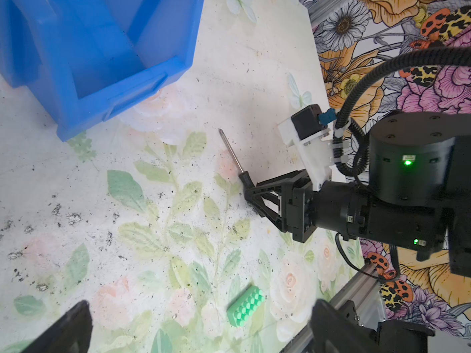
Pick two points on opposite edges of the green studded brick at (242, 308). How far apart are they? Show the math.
Real size ≈ 5.9 cm
Endpoints: (230, 323), (259, 288)
Size in pixels = sqrt((259 - 230)^2 + (323 - 288)^2) = 45 px
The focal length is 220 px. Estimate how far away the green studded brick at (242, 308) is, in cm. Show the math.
Distance from the camera = focal length * real size / size in pixels = 220 * 5.9 / 45 = 28.8 cm
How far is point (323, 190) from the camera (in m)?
0.268
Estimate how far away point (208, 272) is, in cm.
28.8
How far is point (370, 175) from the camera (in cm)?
21.6
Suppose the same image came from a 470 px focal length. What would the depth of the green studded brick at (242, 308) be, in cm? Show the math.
Distance from the camera = focal length * real size / size in pixels = 470 * 5.9 / 45 = 61.6 cm
